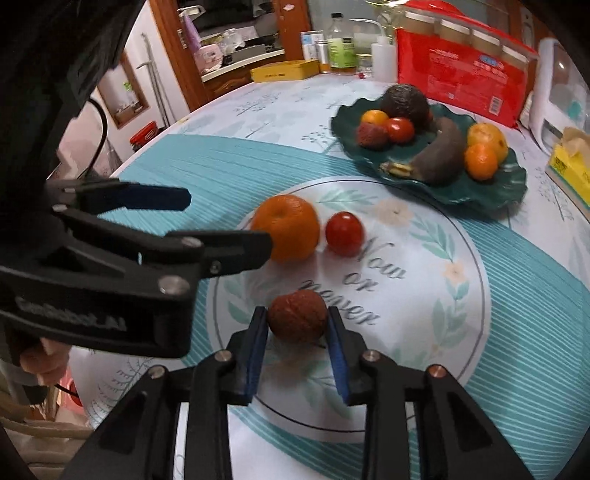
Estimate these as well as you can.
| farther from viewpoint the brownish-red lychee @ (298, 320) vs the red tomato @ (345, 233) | red tomato |
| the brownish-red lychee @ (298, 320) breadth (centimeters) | 3.0 |
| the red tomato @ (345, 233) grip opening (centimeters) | 2.5 |
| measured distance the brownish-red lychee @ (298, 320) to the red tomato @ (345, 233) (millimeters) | 61 |
